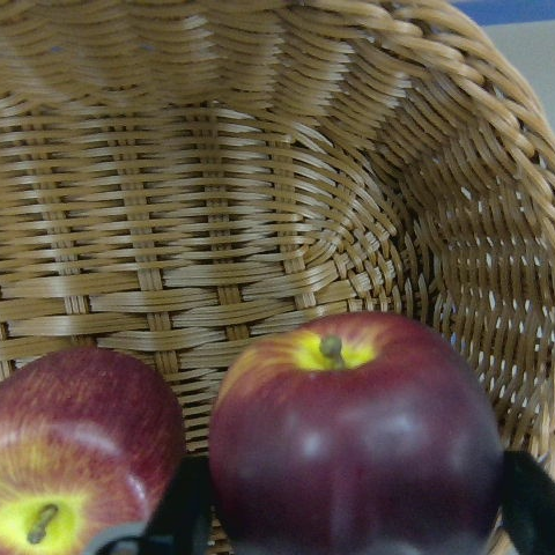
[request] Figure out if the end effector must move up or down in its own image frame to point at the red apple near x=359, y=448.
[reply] Up
